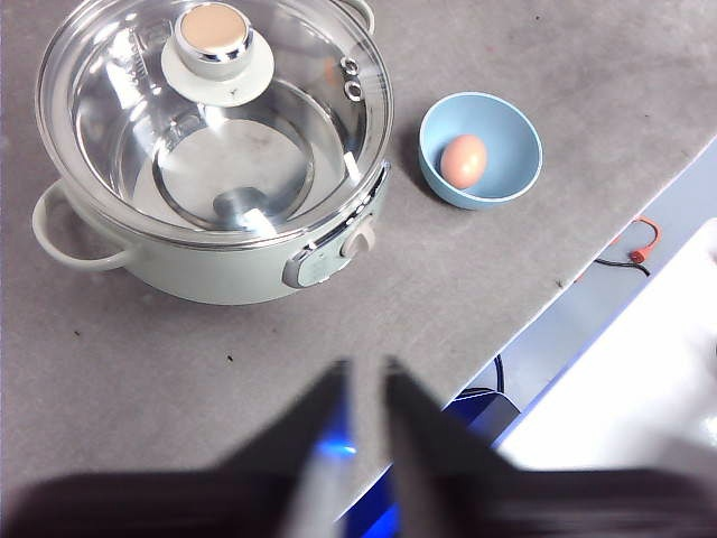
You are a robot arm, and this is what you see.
Prompt: For this image, determine the depth of the point at (685, 382). No need to be exact. Say it as you would aloud.
Response: Five hundred eighteen millimetres.

Prompt: How far does the reddish-brown egg @ (464, 159) lie from the point of view of this shot? No need to be exact. Say it as you would aloud.
Response: Four hundred eighty-four millimetres.

Prompt: Give me the depth of the plate @ (509, 123). No need to be exact. Say it as you would aloud.
Response: Five hundred two millimetres.

Prompt: From this vantage point, how far off is the point at (699, 262)? No need to be exact. Say it as you would aloud.
Response: Six hundred three millimetres.

Prompt: The point at (617, 166) vs the steamer @ (224, 270): is the first one farther from the camera? Return a boolean.
Response: True

